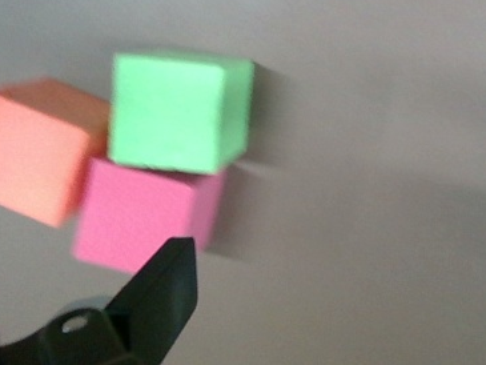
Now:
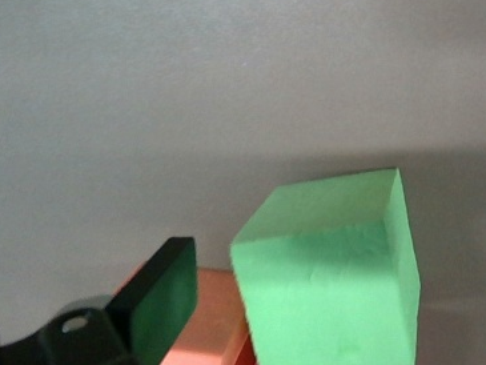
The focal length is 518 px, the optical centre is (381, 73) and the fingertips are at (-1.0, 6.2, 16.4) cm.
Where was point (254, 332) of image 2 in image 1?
[116, 120]
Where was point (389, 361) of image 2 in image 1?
[200, 163]
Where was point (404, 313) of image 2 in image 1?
[219, 133]
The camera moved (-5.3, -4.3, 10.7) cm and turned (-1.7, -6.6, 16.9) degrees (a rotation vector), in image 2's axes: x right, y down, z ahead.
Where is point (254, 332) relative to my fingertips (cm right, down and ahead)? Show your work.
In image 1: (116, 120)
Lens distortion: small
With the camera's turn undone = (116, 120) rotated by (1.7, 6.6, -16.9) degrees = (209, 165)
Disparity in y = 165 - 332 = -167 px
Pixels from centre = 165 - 73 = 92 px
Depth = (focal length * move down - pixels from centre * move ahead) / disparity = (518 * (-4.3) - 92 * 10.7) / (-167) = (-2227.4 - 984.4) / (-167) = -3211.8 / (-167) = 19.2 cm
Right of the camera = (x - centre x) * depth / focal length = (254 - 381) * 19.2 / 518 = -4.7 cm
Down from the camera = (y - centre y) * depth / focal length = (332 - 73) * 19.2 / 518 = 9.6 cm
Offset = (right, down, depth) - fingertips = (-4.7, 9.6, 19.2) - (-1.0, 6.2, 16.4) = (-3.7, 3.4, 2.8) cm
Between the fingers? no
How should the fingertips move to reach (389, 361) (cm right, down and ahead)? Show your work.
In image 1: (200, 163)
Lens distortion: small
With the camera's turn undone = (200, 163) rotated by (1.7, 6.6, -16.9) degrees = (295, 183)
Disparity in y = 183 - 361 = -178 px
Pixels from centre = 183 - 73 = 110 px
Depth = (focal length * move down - pixels from centre * move ahead) / disparity = (518 * (-4.3) - 110 * 10.7) / (-178) = (-2227.4 - 1177) / (-178) = -3404.4 / (-178) = 19.1 cm
Right of the camera = (x - centre x) * depth / focal length = (389 - 381) * 19.1 / 518 = 0.3 cm
Down from the camera = (y - centre y) * depth / focal length = (361 - 73) * 19.1 / 518 = 10.6 cm
Offset = (right, down, depth) - fingertips = (0.3, 10.6, 19.1) - (-1.0, 6.2, 16.4) = (1.3, 4.4, 2.7) cm
Between the fingers? no
